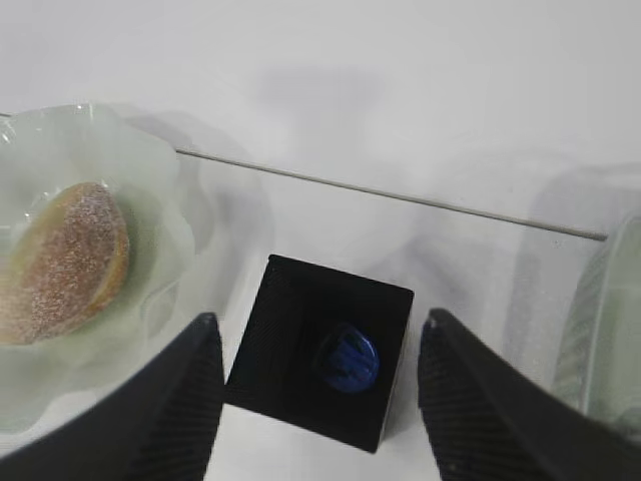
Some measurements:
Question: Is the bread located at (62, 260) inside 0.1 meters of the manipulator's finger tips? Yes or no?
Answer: no

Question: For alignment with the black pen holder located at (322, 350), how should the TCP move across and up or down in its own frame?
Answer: right: 0.005 meters; down: 0.128 meters

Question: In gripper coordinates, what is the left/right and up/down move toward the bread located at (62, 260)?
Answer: left: 0.155 meters; down: 0.076 meters

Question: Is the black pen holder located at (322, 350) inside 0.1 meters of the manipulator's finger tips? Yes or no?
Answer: no

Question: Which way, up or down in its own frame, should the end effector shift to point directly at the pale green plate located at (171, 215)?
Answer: down

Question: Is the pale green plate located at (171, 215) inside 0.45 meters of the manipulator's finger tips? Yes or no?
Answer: yes

